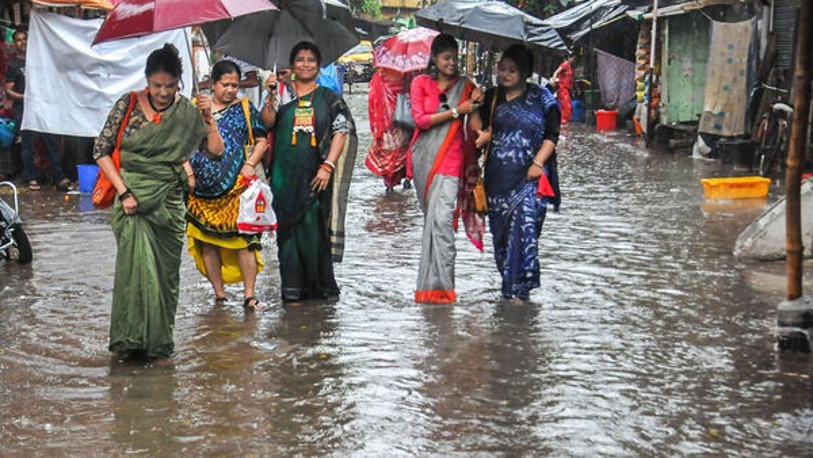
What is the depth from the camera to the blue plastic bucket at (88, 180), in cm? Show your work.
Opposite edges: (87, 163), (87, 194)
True size across the line of sight ≈ 35.7 cm
Size in the image = 194 - 163 = 31 px
Focal length ≈ 1220 px
Distance = focal length × true size / size in the image = 1220 × 35.7 / 31 = 1405.0 cm
